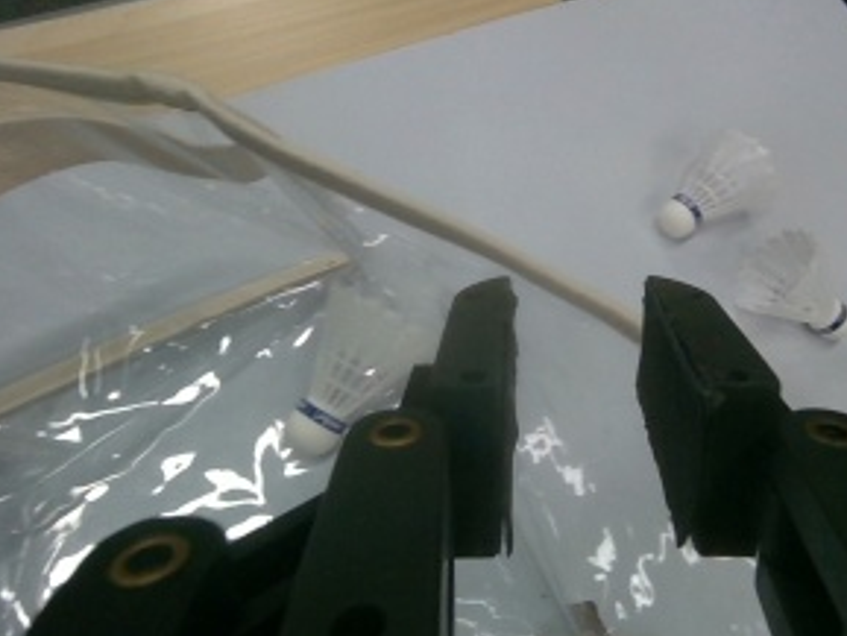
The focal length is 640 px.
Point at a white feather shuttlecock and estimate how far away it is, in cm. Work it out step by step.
Position in the image: (376, 344)
Endpoints: (322, 455), (389, 305)
Apparent span = √((389 - 322)² + (455 - 305)²) = 164 px
Actual span ≈ 8.5 cm
Depth = focal length · actual span / apparent span = 640 · 8.5 / 164 = 33.2 cm
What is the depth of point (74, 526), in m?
0.276
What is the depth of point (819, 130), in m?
0.523
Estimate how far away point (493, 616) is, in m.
0.312
